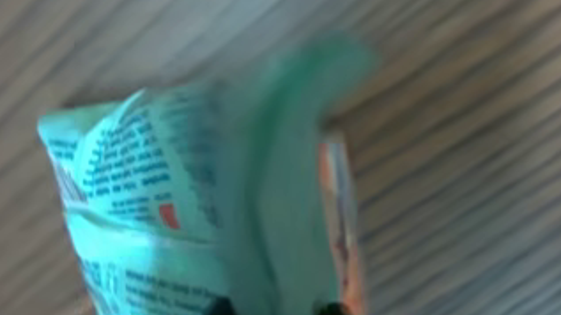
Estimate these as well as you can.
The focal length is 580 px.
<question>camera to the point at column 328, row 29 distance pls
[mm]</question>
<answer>Approximately 169 mm.</answer>
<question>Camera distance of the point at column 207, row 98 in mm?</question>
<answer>Approximately 170 mm.</answer>
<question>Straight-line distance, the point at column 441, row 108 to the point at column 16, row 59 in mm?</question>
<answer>Approximately 131 mm.</answer>
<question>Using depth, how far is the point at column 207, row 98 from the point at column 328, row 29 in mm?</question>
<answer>Approximately 41 mm.</answer>
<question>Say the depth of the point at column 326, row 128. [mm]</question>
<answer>Approximately 172 mm.</answer>
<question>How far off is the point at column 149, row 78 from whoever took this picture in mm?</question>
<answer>Approximately 176 mm.</answer>
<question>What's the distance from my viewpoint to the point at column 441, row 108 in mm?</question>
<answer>Approximately 172 mm.</answer>
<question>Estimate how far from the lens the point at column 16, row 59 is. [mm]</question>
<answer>Approximately 178 mm.</answer>
